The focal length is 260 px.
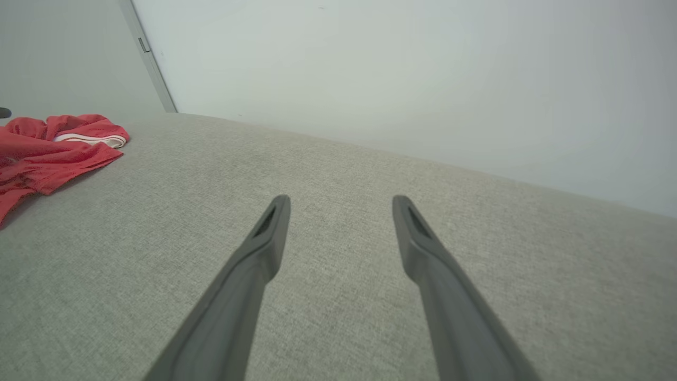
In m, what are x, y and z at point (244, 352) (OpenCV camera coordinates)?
(-0.023, 0.042, 0.064)

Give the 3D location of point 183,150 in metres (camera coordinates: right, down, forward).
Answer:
(-0.209, -0.051, 0.347)

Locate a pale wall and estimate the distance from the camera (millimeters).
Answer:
(423, 79), 409 millimeters

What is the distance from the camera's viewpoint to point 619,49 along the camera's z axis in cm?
28.6

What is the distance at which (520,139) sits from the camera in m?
0.388

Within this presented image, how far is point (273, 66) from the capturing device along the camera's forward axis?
0.532m

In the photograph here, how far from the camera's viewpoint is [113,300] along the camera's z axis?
169mm

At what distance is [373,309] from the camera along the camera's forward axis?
0.157m

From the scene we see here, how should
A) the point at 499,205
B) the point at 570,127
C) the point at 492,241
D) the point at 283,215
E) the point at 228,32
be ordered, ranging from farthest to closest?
the point at 228,32, the point at 570,127, the point at 499,205, the point at 492,241, the point at 283,215

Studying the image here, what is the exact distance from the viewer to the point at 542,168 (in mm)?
393

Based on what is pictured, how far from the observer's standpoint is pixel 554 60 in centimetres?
32.2

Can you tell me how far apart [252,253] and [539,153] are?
46.0 cm

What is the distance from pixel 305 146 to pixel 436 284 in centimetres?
30.7

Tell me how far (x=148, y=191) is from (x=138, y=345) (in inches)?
6.72

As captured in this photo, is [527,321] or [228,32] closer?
[527,321]

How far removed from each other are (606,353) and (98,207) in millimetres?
411

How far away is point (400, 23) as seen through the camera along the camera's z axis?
1.259 ft

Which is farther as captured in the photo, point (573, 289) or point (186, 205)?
point (186, 205)
